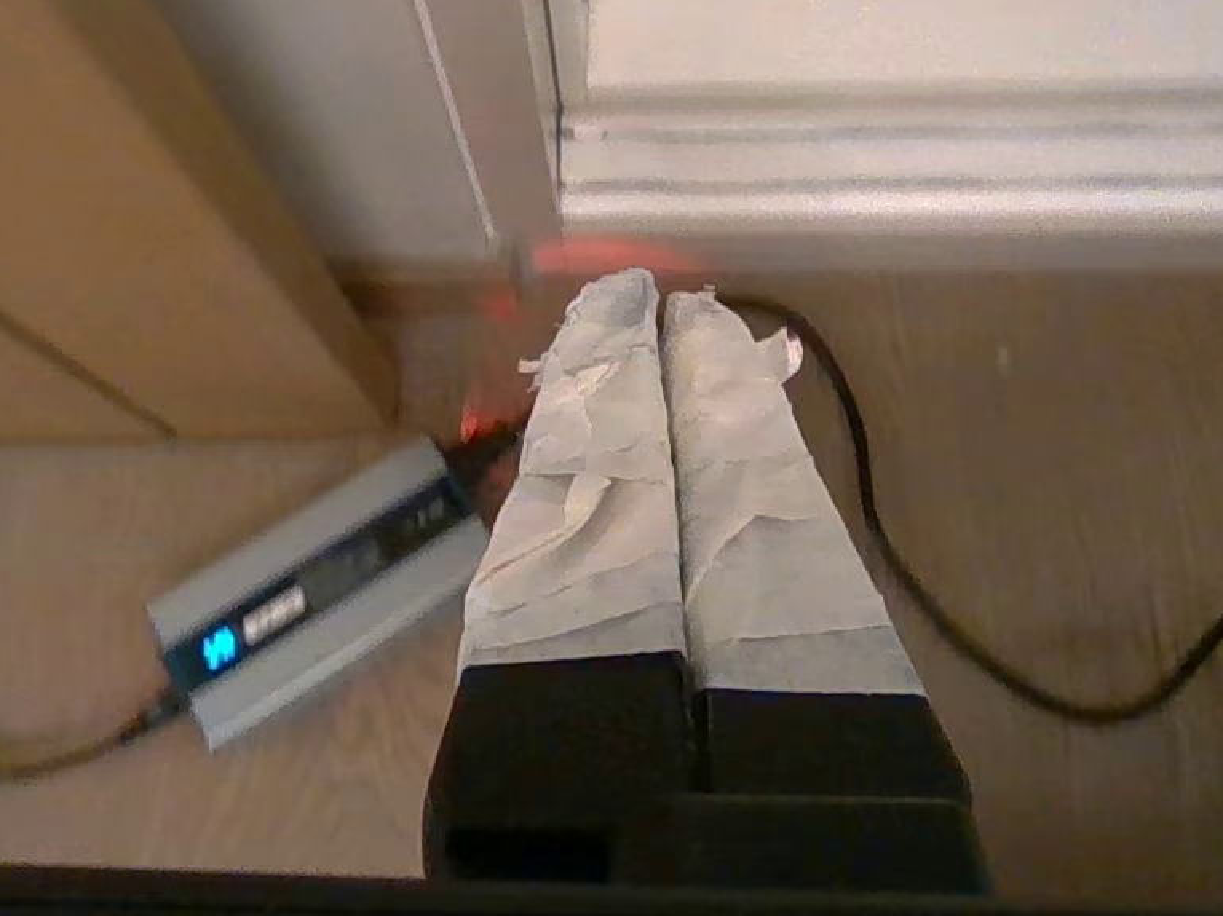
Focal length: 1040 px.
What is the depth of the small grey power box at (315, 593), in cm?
65.6
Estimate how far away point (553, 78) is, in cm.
68.5
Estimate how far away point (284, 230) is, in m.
0.520
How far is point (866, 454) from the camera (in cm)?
72.6
